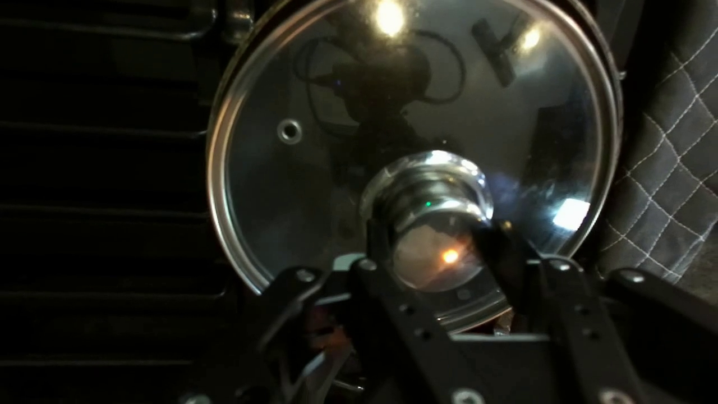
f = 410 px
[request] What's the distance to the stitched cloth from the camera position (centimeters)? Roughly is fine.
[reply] 30
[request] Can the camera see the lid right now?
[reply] Yep.
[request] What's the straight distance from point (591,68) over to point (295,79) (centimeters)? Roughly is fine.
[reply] 13
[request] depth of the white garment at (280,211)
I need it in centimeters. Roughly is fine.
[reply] Not in view.
